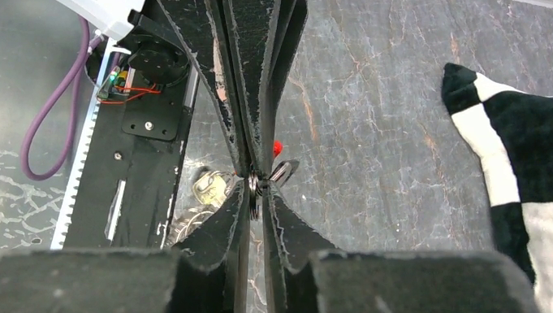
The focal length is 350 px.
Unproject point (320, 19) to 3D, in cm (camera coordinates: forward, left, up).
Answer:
(51.8, -6.5, 20.4)

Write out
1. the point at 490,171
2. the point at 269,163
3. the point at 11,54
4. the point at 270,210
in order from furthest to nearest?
the point at 490,171, the point at 11,54, the point at 269,163, the point at 270,210

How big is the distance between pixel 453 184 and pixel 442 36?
9.06 inches

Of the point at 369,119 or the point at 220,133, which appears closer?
the point at 220,133

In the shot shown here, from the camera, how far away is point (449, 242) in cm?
47.9

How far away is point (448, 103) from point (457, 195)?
131 millimetres

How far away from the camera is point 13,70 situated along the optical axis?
428mm

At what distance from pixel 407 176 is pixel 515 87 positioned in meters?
0.235

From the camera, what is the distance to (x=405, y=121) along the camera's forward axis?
0.505 m

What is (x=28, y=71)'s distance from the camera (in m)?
0.431

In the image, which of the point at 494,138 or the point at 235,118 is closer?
the point at 235,118

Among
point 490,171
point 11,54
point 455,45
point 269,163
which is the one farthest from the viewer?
point 455,45

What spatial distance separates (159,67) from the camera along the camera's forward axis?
0.365m

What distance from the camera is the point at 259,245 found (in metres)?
0.081

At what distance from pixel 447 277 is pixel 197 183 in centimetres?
42.4

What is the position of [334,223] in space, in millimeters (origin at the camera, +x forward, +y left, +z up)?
(459, -75, -87)

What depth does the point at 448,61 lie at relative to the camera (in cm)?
53.7

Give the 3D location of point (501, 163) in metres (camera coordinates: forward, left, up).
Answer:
(0.475, -0.296, -0.009)

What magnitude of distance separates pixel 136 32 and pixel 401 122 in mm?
366

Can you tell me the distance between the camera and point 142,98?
0.441 meters

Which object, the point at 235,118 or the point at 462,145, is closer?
the point at 235,118

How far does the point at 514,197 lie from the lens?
0.461 m

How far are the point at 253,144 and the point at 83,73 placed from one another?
40.8cm
